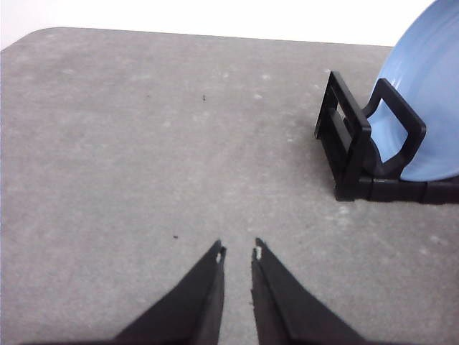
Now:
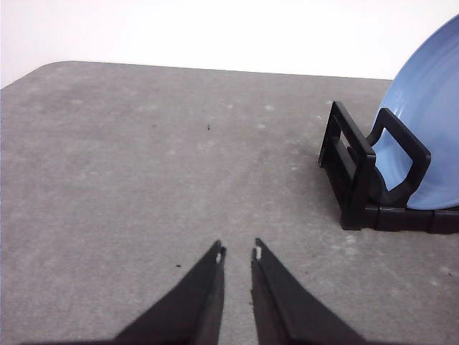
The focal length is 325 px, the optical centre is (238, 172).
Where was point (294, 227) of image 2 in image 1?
[289, 199]
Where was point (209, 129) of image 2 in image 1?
[204, 99]
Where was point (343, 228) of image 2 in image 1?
[337, 200]
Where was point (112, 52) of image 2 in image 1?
[103, 17]
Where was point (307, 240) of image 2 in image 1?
[301, 211]
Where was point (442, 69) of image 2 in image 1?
[442, 37]
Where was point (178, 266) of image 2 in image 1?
[176, 237]
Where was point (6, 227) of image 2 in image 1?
[4, 200]
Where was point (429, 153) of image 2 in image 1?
[424, 125]
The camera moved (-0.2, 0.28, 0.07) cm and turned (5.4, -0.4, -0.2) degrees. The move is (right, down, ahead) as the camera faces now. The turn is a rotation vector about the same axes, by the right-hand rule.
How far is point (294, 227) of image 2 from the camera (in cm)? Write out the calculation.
Same point in image 1: (289, 199)
Lens distortion: small
Without the rotation = (289, 199) rotated by (-5.4, 0.4, 0.2) degrees = (292, 230)
Shift in y = 230 - 227 = 3 px, too small to triangulate
Depth ≈ 30.2 cm
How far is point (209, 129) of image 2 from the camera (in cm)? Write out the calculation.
Same point in image 1: (204, 99)
Lens distortion: small
Without the rotation = (204, 99) rotated by (-5.4, 0.4, 0.2) degrees = (207, 131)
Shift in x = 207 - 209 = -2 px, too small to triangulate
Depth ≈ 46.2 cm
